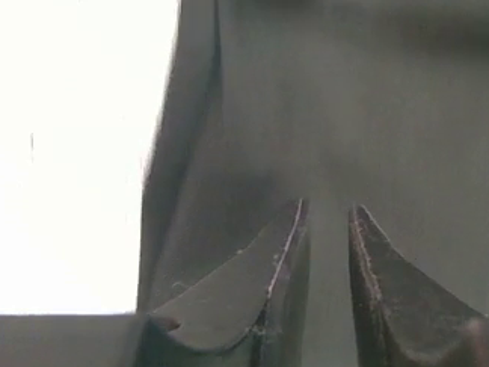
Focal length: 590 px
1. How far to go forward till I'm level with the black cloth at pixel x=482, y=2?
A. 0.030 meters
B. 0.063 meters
B. 0.063 meters
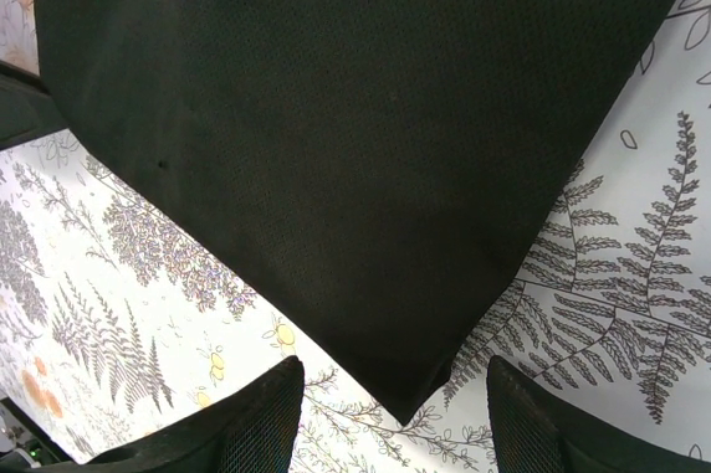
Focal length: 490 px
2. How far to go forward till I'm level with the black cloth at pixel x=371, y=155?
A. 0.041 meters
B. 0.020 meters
A. 0.041 meters
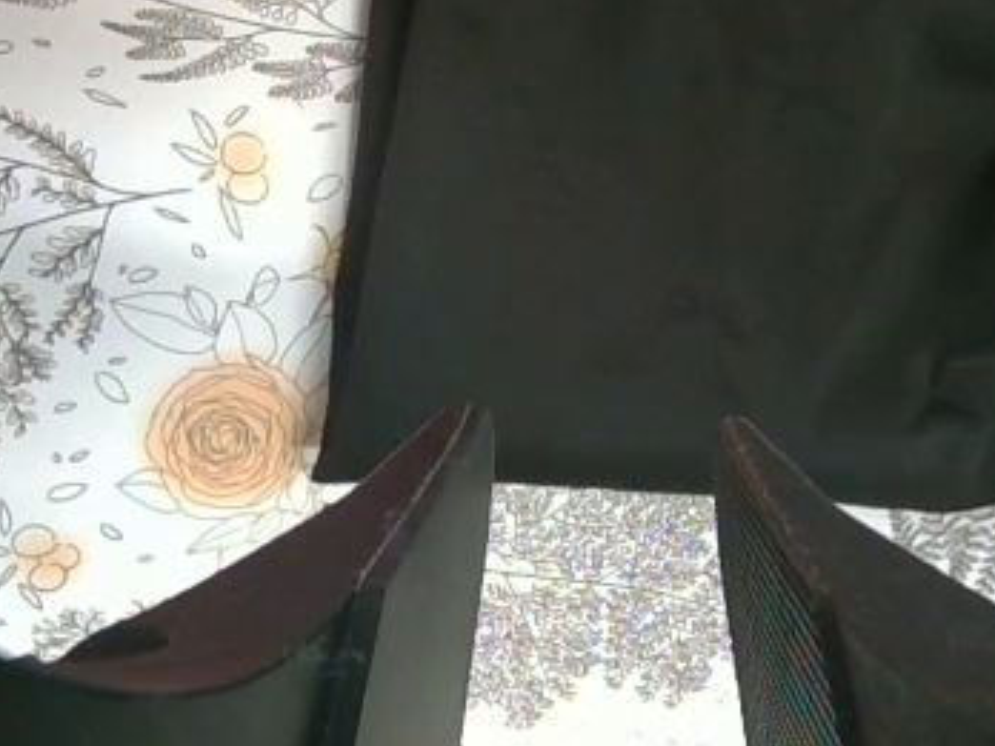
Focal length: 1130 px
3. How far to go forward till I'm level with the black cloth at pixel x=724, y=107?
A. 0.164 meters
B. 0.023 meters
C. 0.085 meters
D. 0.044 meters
A. 0.164 meters
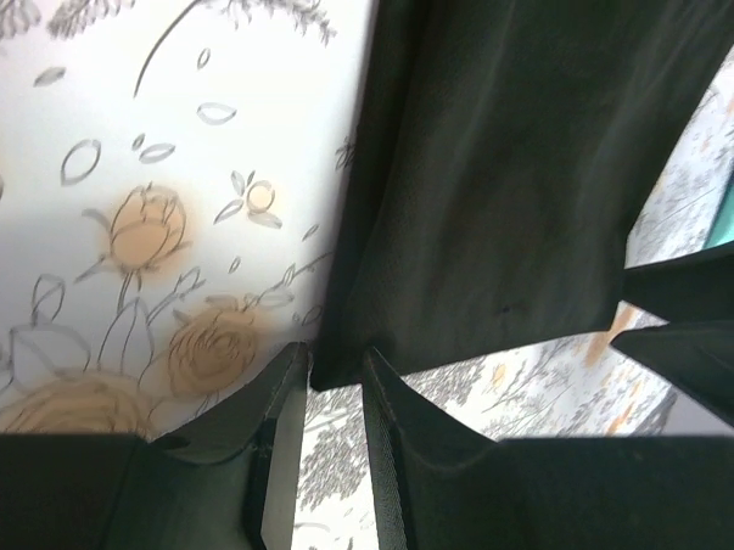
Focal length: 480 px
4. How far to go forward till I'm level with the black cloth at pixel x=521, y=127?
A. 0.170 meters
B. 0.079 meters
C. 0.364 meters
B. 0.079 meters
